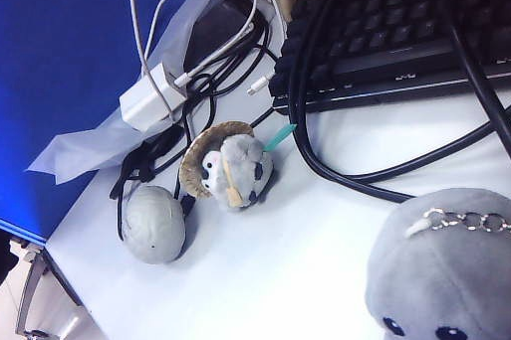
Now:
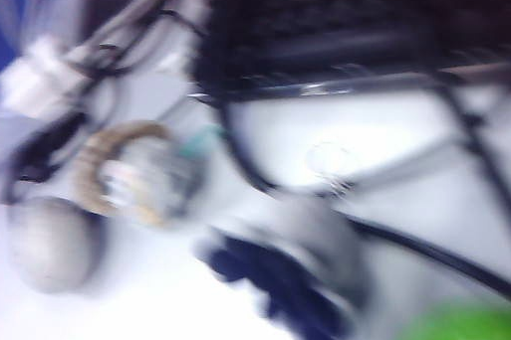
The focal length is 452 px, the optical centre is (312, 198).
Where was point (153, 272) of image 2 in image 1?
[235, 248]
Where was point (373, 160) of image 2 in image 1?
[424, 153]
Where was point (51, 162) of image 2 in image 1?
[155, 166]
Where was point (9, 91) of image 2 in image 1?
[128, 107]
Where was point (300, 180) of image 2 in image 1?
[357, 171]
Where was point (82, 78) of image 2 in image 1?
[186, 98]
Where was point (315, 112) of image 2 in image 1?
[377, 118]
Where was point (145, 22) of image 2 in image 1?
[240, 54]
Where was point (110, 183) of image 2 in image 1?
[209, 169]
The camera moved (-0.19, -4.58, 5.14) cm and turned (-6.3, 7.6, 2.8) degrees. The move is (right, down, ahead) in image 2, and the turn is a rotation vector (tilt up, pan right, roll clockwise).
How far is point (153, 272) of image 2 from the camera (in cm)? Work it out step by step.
Same point in image 1: (235, 248)
Lens distortion: small
Without the rotation = (235, 248) rotated by (6.3, -7.6, -2.8) degrees = (174, 204)
Parallax in y = 204 − 272 = -68 px
Pixels from centre = 204 − 198 = 6 px
Depth = (focal length × move down − pixels from centre × move ahead) ÷ parallax = (452 × (-4.58) − 6 × 5.14) ÷ (-68) = (-2070.16 − 30.84) ÷ (-68) = -2101 ÷ (-68) = 30.9 cm
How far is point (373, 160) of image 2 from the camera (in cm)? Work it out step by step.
Same point in image 1: (424, 153)
Lens distortion: small
Without the rotation = (424, 153) rotated by (6.3, -7.6, -2.8) degrees = (360, 100)
Parallax in y = 100 − 160 = -60 px
Pixels from centre = 100 − 198 = -98 px
Depth = (focal length × move down − pixels from centre × move ahead) ÷ parallax = (452 × (-4.58) − (-98) × 5.14) ÷ (-60) = (-2070.16 − (-503.72)) ÷ (-60) = -1566.44 ÷ (-60) = 26.1 cm
